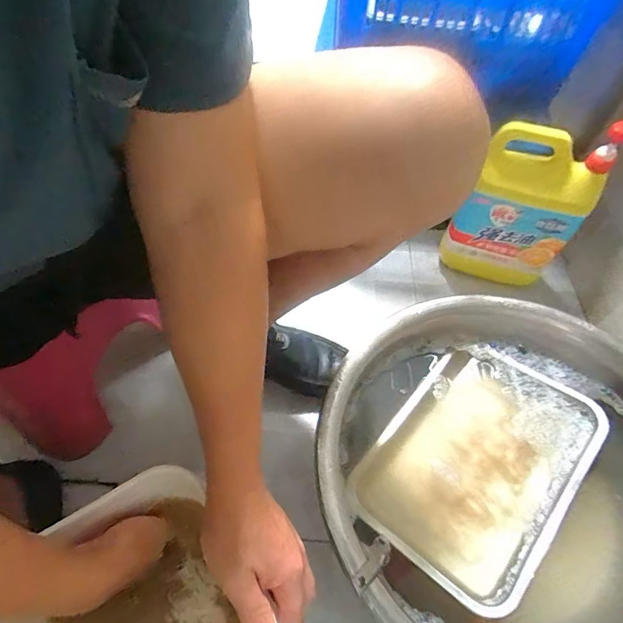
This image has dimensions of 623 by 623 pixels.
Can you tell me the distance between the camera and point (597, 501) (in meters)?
0.537

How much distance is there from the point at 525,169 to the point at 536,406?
36.4 cm

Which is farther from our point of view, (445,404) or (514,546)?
(445,404)

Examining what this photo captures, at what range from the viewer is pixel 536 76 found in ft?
2.587

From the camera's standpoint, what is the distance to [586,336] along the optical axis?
609 millimetres

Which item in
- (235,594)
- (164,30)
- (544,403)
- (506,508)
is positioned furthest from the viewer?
(544,403)

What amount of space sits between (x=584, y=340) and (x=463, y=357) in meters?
0.154

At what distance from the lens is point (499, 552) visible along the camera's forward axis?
48.9cm

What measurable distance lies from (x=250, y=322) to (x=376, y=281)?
523 millimetres

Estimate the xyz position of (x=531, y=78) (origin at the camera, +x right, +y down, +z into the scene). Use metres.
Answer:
(0.370, -0.391, 0.790)

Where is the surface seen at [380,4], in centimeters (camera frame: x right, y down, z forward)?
(10.1, -46.5, 69.8)

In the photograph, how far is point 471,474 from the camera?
548 millimetres

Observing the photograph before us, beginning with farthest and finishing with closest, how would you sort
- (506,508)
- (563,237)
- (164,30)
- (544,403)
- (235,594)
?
(563,237)
(544,403)
(506,508)
(235,594)
(164,30)

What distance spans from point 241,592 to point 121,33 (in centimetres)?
38.5

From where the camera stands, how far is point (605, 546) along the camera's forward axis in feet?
1.657

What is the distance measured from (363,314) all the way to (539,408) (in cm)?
32.0

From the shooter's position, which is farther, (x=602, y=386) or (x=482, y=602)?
(x=602, y=386)

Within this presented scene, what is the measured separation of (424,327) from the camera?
2.166 ft

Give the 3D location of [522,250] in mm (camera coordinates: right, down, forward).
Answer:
(346, -98, 754)

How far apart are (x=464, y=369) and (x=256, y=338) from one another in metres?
0.387

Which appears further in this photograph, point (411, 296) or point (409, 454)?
point (411, 296)

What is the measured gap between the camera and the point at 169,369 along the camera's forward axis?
0.659m

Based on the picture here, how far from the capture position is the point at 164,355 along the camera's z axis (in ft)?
2.178
